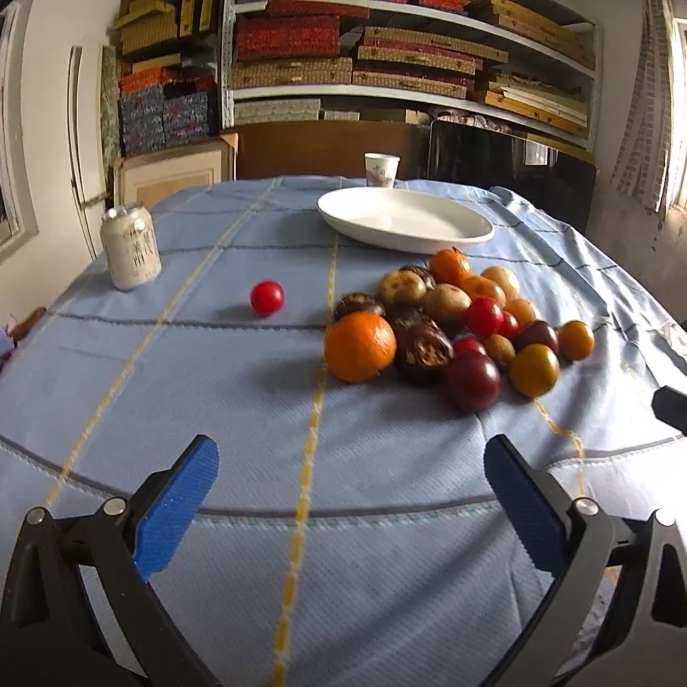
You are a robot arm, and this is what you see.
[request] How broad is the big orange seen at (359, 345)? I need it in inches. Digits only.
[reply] 1.8
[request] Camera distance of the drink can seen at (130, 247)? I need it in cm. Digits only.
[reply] 27.9
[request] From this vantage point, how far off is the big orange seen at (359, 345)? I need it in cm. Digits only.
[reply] 19.6
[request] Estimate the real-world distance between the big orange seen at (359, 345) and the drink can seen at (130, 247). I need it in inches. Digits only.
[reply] 10.8
